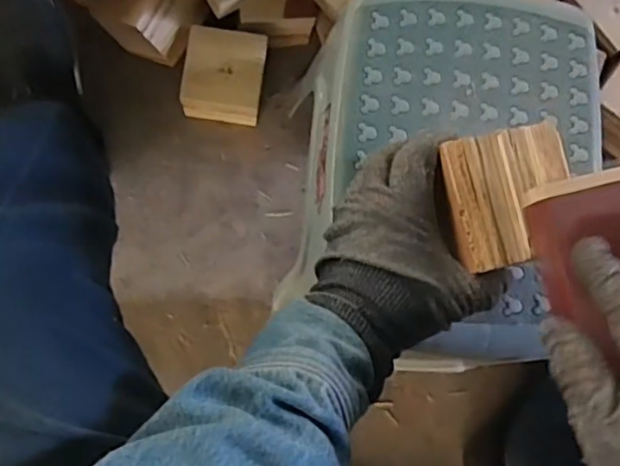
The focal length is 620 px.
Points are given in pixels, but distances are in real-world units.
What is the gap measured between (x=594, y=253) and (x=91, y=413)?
29.0cm

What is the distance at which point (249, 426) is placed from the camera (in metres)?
0.306

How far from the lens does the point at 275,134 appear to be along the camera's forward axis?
0.826 m

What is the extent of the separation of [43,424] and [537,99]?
0.444 metres

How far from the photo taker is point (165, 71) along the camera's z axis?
0.804 metres

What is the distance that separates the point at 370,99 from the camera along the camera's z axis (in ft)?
1.698

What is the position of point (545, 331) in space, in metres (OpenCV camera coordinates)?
(0.137, 0.058, 0.380)

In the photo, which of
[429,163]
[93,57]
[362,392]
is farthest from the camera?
[93,57]

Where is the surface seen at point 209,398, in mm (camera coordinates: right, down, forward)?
(-54, 88, 328)

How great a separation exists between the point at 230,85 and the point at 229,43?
0.169 feet

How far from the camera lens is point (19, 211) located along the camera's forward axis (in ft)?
1.399

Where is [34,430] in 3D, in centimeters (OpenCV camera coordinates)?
(-13.5, 9.6, 29.5)

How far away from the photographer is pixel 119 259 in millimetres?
787

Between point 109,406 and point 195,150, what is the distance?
52.9cm

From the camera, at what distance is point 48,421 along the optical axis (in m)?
0.303

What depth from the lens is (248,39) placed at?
0.759 meters

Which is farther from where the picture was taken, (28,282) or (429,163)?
(429,163)

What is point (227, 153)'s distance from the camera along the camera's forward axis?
822 millimetres

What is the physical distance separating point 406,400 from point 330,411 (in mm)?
477

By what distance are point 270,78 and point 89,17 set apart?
0.805ft

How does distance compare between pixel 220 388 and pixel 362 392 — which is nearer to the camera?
pixel 220 388

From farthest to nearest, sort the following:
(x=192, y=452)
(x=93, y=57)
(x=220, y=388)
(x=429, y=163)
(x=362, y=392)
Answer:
1. (x=93, y=57)
2. (x=429, y=163)
3. (x=362, y=392)
4. (x=220, y=388)
5. (x=192, y=452)

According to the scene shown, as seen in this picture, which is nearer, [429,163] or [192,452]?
[192,452]
